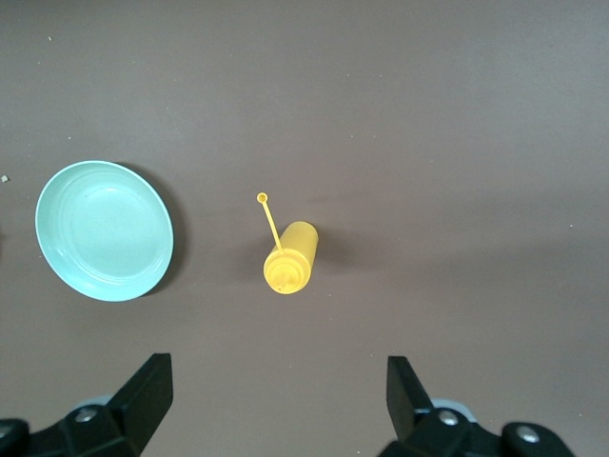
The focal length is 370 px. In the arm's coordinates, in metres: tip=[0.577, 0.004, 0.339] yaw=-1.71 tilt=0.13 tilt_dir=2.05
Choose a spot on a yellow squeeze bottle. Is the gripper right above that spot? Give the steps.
Yellow squeeze bottle: pixel (288, 266)
Where the gripper would land: (321, 226)
Gap right in the picture ≈ -0.024 m
Gap up in the picture ≈ -0.013 m
Picture right, in the arm's axes = (cos(yaw), sin(yaw)) = (cos(-1.71), sin(-1.71)) = (-0.139, -0.990)
Picture up, in the arm's axes = (-sin(yaw), cos(yaw)) = (0.990, -0.139)
Move = gap right × picture right + gap up × picture up = -0.024 × (-0.139, -0.990) + (-0.013) × (0.990, -0.139) = (-0.010, 0.026) m
Goal = tip + move = (0.577, 0.004) + (-0.010, 0.026) = (0.567, 0.030) m
Distance to move = √((-0.010)² + 0.026²) = 0.028 m
Lined up (within 0.02 m)? 0.028 ≥ 0.02, so no
